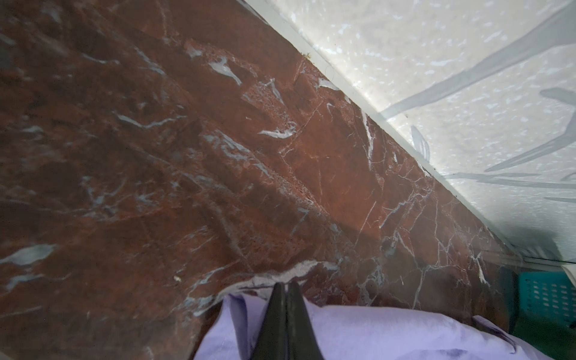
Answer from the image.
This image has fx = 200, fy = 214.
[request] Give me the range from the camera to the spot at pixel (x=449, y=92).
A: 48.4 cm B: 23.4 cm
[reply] B
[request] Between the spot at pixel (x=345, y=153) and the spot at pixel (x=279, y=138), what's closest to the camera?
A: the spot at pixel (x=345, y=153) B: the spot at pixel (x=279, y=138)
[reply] B
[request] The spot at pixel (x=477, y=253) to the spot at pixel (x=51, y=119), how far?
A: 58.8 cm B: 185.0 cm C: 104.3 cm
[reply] A
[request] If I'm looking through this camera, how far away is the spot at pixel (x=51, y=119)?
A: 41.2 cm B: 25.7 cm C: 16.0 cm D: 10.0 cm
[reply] D
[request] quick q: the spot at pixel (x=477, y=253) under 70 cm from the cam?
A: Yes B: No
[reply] A
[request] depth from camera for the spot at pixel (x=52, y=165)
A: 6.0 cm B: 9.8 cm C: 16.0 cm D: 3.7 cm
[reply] B
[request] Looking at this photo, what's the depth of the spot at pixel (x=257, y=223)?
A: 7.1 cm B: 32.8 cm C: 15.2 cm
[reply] C
